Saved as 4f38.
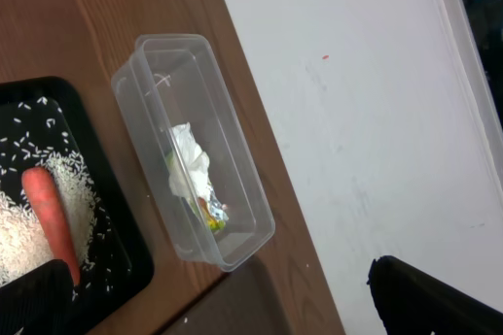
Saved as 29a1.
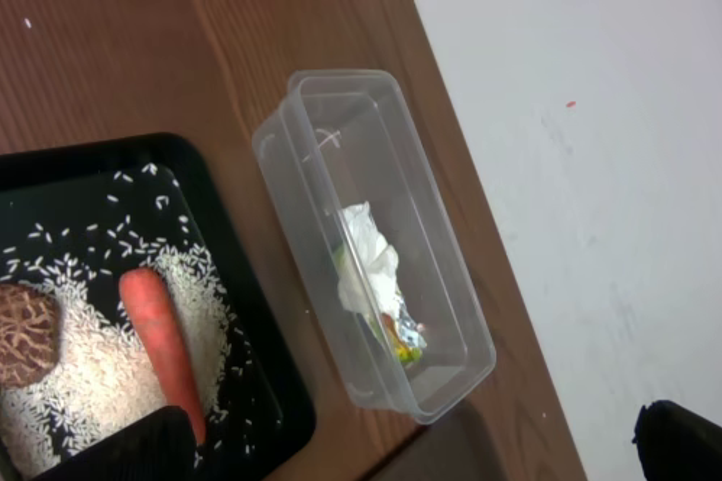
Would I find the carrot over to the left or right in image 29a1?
left
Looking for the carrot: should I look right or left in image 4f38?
left
